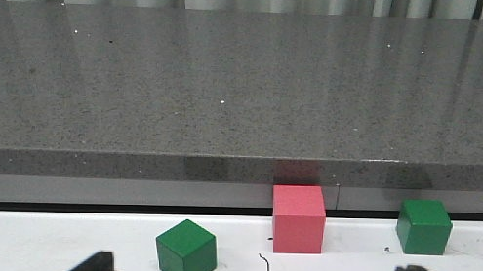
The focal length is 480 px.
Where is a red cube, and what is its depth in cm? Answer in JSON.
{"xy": [299, 218], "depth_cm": 55.0}
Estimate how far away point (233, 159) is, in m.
0.59
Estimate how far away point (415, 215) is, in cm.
57.4
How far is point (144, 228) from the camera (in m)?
0.61
